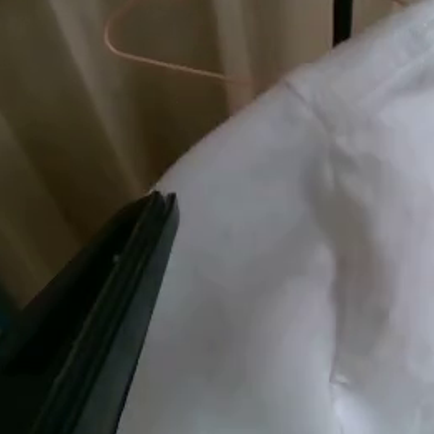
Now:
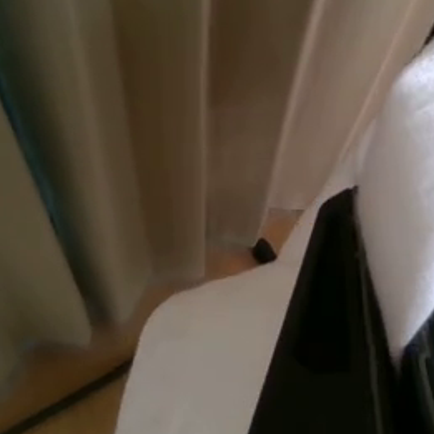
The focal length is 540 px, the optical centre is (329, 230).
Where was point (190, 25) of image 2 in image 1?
[126, 192]
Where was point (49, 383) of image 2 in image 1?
out of view
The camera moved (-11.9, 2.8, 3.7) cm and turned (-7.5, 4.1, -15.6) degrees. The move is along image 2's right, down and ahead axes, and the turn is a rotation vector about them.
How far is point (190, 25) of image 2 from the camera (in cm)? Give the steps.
Same point in image 1: (126, 192)
Lens distortion: small
With the camera's turn undone = (126, 192) rotated by (7.5, -4.1, 15.6) degrees = (104, 56)
Disparity in x = 104 − 190 = -86 px
Pixels from centre = 104 − 329 = -225 px
Depth = (focal length × move right − pixels from centre × move ahead) ÷ disparity = (540 × (-11.9) − (-225) × 3.7) ÷ (-86) = (-6426 − (-832.5)) ÷ (-86) = -5593.5 ÷ (-86) = 65.0 cm
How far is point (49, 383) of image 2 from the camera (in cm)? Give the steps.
Same point in image 1: out of view, so can't triangulate
Depth by eye ≈ 114.4 cm
